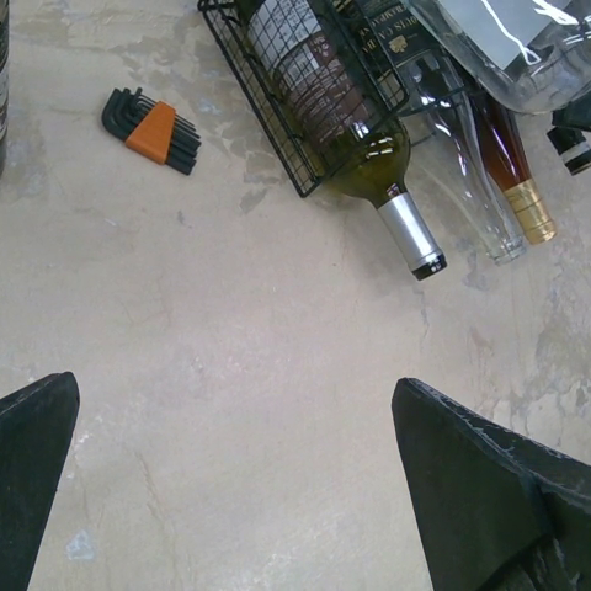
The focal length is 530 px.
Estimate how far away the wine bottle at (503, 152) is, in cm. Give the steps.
Actual span ~ 16.0 cm
Endpoints: (480, 92), (539, 243)
Span in pixels = sqrt((539 - 480)**2 + (243 - 92)**2) = 162 px
Distance from the camera = focal length * actual span / span in pixels = 530 * 16.0 / 162 = 52.3 cm
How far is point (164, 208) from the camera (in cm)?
40.4
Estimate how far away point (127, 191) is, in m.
0.395
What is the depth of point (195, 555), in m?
0.343
